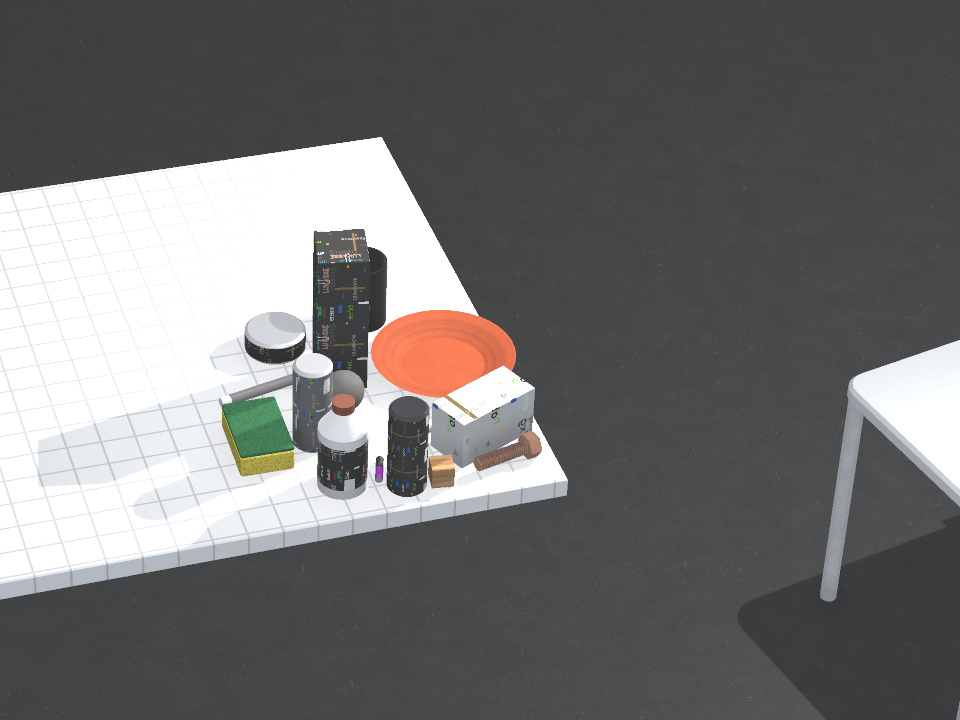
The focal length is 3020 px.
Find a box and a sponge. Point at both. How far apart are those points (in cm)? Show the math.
Box: pixel (341, 299), depth ≈ 405.6 cm
Sponge: pixel (257, 436), depth ≈ 400.2 cm
Difference across the image ≈ 21.2 cm
Depth difference = 405.6 − 400.2 = 5.4 cm
Distance = √(difference across the image² + depth difference²) = √(21.2² + 5.4²) = 21.9 cm
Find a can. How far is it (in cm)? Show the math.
Pixel: (275, 337)
Edge pixels: (244, 338), (305, 338)
Size in pixels = 305 − 244 = 61 px
Physical size ≈ 8.4 cm
Depth = focal length × physical size ÷ size in pixels = 3020 × 8.4 ÷ 61 = 415.9 cm
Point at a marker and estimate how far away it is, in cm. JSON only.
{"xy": [257, 390], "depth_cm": 412.0}
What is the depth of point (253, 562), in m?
5.206
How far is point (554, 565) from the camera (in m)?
5.231
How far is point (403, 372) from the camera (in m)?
4.177
